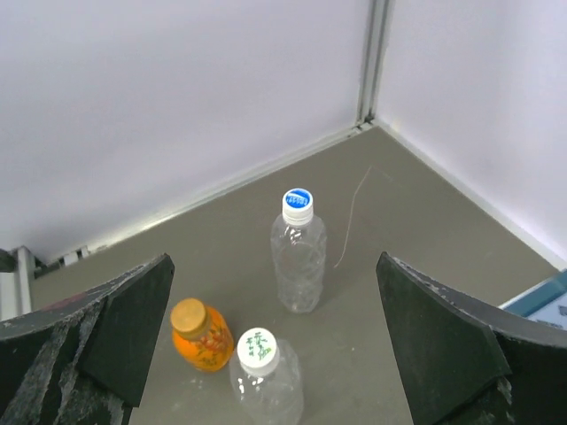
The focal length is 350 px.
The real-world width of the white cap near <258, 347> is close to 0.030 m.
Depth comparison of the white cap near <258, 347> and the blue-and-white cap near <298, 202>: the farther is the blue-and-white cap.
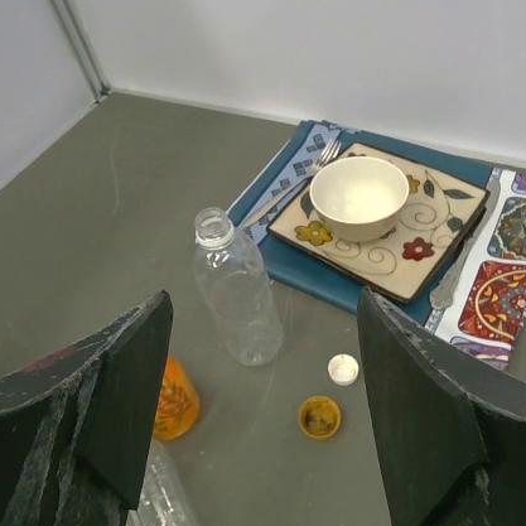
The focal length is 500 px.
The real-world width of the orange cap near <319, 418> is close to 0.042 m.
